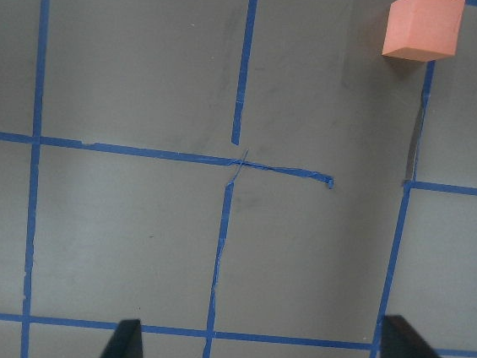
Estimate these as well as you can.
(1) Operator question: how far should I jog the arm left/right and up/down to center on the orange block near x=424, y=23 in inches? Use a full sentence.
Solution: Aligning the claw with the orange block near x=424, y=23 in the end effector's frame takes 7.9 in to the right and 8.2 in up.
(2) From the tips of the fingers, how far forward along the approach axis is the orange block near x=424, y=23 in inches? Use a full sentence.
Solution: Depth-wise, along the approach, the orange block near x=424, y=23 lies in front of the fingers by 11.6 in.
